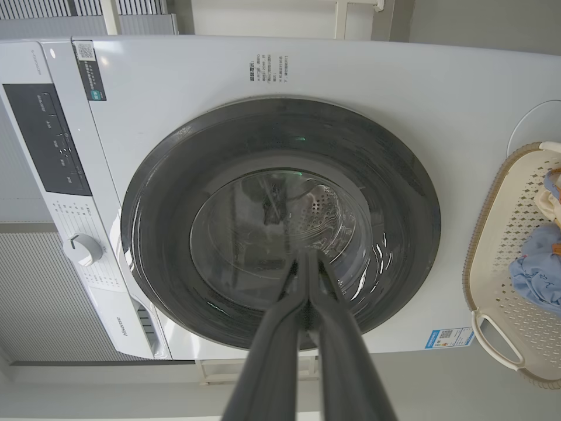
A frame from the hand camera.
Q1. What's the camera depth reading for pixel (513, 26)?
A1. The distance from the camera to pixel (513, 26) is 51.2 centimetres.

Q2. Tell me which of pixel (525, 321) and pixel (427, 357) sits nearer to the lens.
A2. Of pixel (427, 357) and pixel (525, 321), the one nearer the lens is pixel (525, 321).

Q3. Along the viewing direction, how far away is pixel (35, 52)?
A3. The estimated depth of pixel (35, 52) from the camera is 34.2 centimetres.

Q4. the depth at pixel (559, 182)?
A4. From the lens, pixel (559, 182) is about 32.6 centimetres away.

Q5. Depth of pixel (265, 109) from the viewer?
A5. The depth of pixel (265, 109) is 31.8 centimetres.

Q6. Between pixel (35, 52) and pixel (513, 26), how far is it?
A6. The 3D distance between pixel (513, 26) and pixel (35, 52) comes to 77.1 centimetres.

